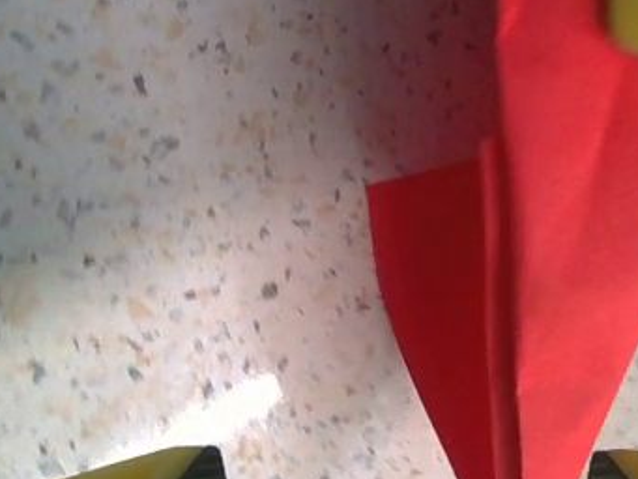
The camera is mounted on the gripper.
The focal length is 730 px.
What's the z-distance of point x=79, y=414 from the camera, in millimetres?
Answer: 136 mm
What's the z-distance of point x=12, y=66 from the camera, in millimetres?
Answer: 123 mm
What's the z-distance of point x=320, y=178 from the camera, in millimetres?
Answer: 158 mm
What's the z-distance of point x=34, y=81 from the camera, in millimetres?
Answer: 125 mm
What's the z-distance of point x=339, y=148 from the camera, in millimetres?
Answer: 159 mm
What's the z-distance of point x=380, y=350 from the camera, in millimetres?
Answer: 172 mm
